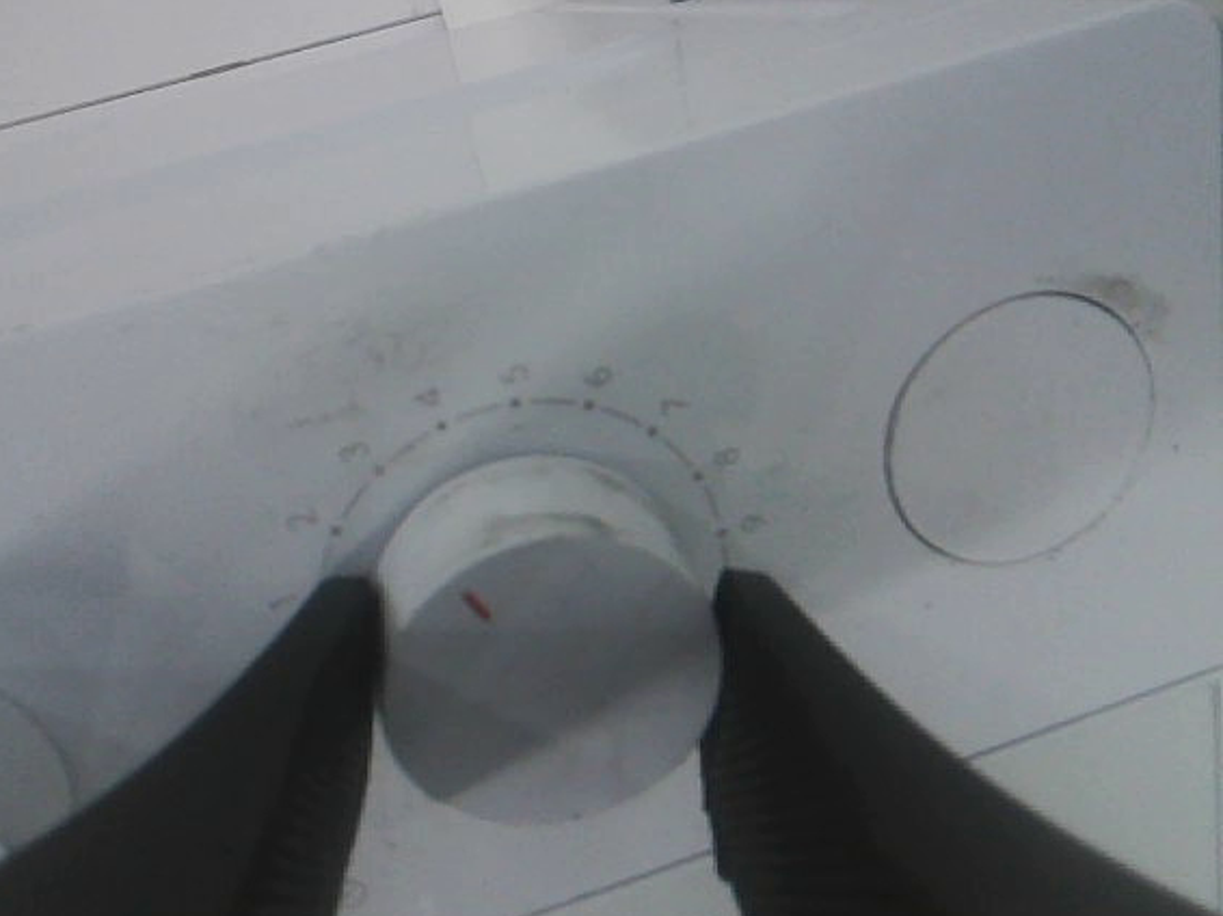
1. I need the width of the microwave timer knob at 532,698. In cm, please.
3.4 cm
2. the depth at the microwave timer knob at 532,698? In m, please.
0.110 m
